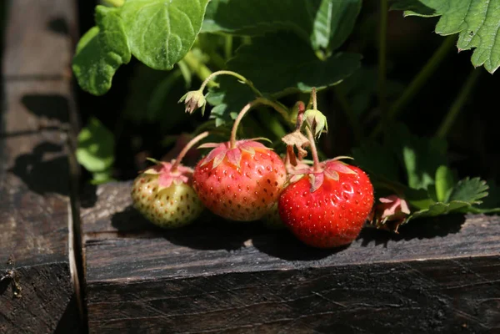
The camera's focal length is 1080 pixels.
Side to side, the width of the red strawberry located at column 327, row 204 is about 29 mm.
Side to side, the width of the strawberry located at column 167, row 192 is about 24 mm.
Going straight from the strawberry stem located at column 234, row 75 to the strawberry calyx located at column 231, row 151 covers 33 mm.
Depth-wise, of the green stem located at column 417, row 82 and the red strawberry located at column 327, row 204, the nearer is the red strawberry.
Going straight from the green stem located at column 417, row 82 to the red strawberry located at column 327, row 204 covers 94 mm.
